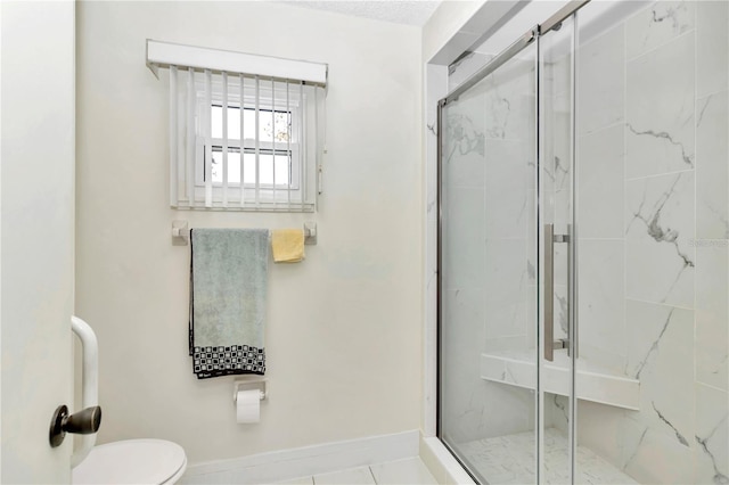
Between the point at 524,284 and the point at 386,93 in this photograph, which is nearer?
the point at 524,284

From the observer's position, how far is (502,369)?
60.6 inches

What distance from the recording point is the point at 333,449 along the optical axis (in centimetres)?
185

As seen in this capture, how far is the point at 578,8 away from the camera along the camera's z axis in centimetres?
115

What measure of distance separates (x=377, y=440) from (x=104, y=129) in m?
1.88

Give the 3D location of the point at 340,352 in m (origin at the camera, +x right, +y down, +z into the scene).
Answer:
(-0.12, 0.54, 1.87)

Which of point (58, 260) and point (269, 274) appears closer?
point (58, 260)

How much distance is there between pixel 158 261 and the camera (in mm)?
1650

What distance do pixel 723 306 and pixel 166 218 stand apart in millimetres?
2119

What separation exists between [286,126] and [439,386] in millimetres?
1477

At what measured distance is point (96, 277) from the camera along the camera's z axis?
158 cm

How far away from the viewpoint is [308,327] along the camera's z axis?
6.00 feet

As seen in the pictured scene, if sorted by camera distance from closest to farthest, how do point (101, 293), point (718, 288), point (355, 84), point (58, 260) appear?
point (58, 260), point (718, 288), point (101, 293), point (355, 84)

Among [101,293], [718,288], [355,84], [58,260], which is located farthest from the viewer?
[355,84]

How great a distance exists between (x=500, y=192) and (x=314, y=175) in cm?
83

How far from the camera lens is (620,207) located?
153cm

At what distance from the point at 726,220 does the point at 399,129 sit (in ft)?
4.33

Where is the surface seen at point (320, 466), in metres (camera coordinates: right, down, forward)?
(-0.21, 1.07, 1.83)

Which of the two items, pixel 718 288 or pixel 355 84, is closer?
pixel 718 288

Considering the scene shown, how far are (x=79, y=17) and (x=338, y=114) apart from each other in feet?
3.67

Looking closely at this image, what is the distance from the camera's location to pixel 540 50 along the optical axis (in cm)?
128

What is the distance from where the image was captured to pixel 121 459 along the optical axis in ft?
4.65

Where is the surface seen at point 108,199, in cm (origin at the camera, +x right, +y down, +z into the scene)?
(-106, -18, 159)
